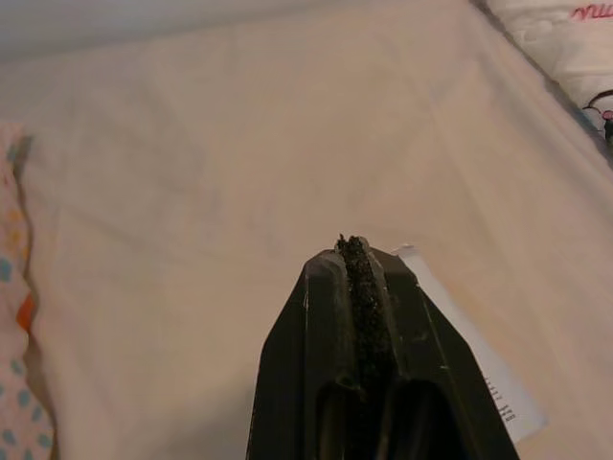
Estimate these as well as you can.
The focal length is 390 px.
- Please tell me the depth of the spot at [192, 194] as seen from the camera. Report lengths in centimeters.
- Around 50.8 centimeters.
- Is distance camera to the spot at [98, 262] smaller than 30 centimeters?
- no
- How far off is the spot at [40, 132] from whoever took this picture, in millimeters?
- I'd say 624 millimeters.
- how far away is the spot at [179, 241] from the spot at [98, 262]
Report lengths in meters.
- About 0.103 meters.
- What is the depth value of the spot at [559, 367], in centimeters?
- Depth: 33.4 centimeters.
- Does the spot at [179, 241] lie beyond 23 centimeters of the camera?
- yes
